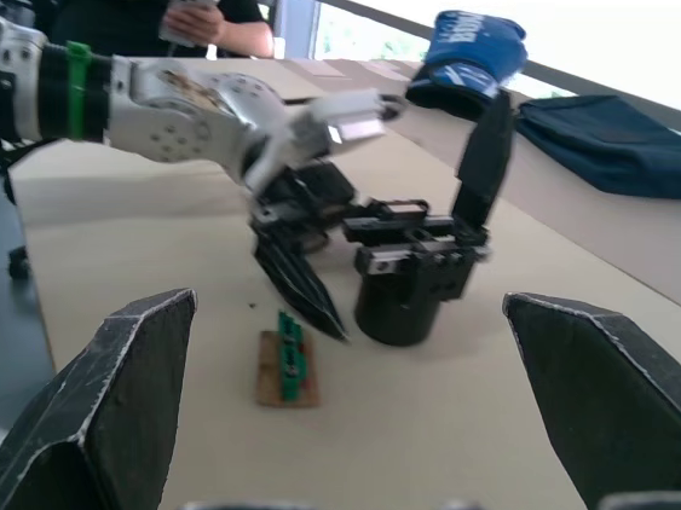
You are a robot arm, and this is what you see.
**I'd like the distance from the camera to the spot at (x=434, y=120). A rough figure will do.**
65 cm

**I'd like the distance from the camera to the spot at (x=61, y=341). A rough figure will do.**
23 cm

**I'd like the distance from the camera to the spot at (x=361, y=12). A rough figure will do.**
132 cm

